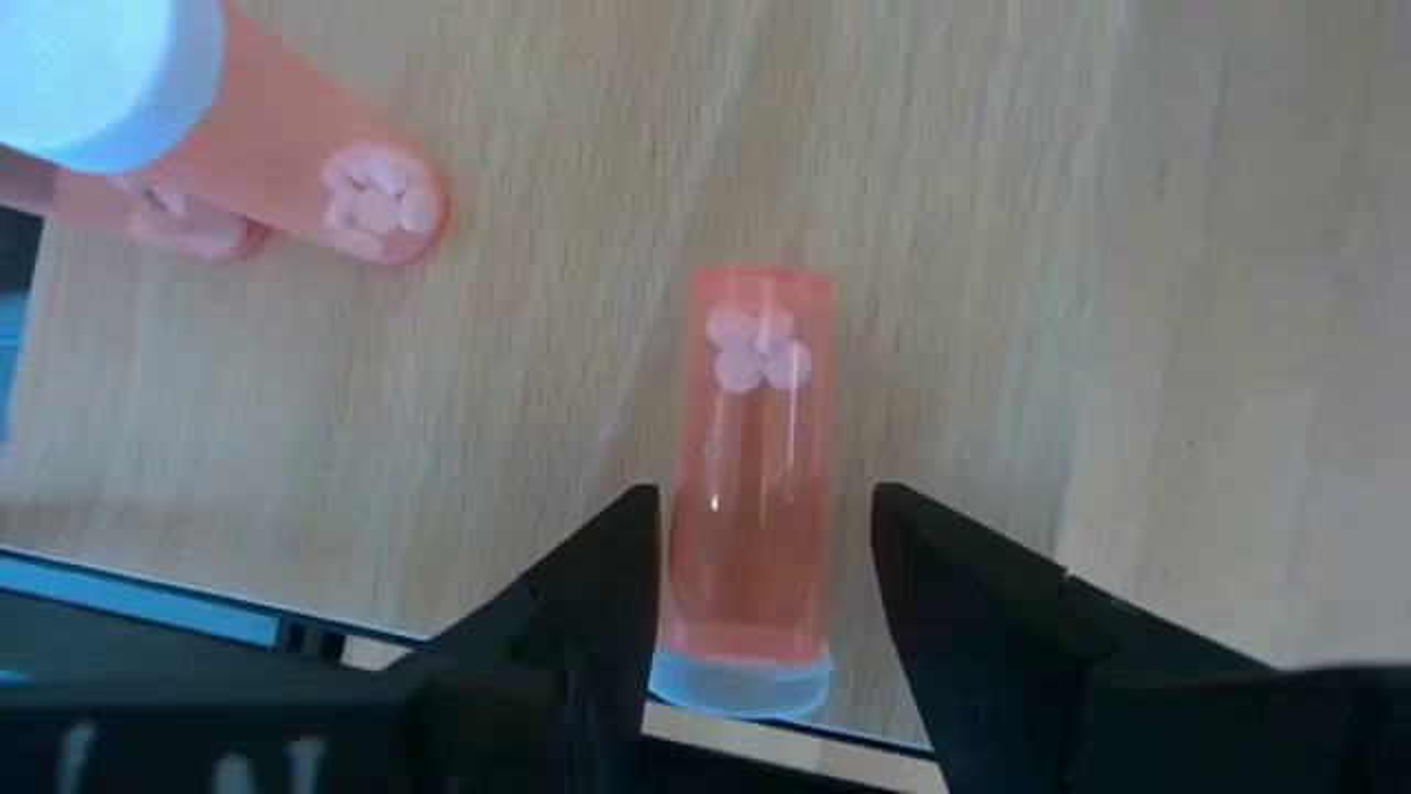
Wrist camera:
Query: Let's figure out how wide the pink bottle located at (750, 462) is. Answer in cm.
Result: 2.4 cm.
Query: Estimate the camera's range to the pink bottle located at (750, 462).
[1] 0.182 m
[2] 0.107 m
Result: 2
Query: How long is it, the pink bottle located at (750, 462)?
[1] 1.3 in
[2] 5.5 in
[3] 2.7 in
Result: 3
